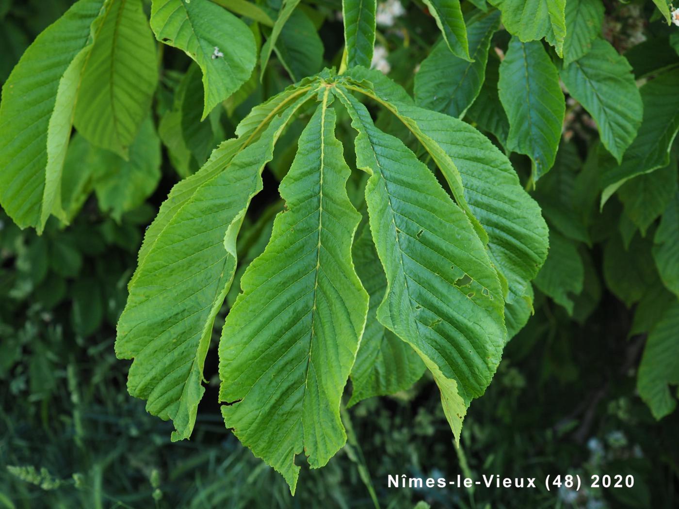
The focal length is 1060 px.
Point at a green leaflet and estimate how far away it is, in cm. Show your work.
Position in the image: (298, 316)
Edges: (293, 493), (328, 91)
Span in the image = √((328 − 293)² + (493 − 91)²) = 404 px
Physical span ≈ 19.0 cm
Distance from the camera = focal length × physical span / span in the image = 1060 × 19.0 / 404 = 49.9 cm
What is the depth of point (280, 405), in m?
0.501
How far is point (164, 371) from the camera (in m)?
0.526
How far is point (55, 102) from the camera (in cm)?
60.1
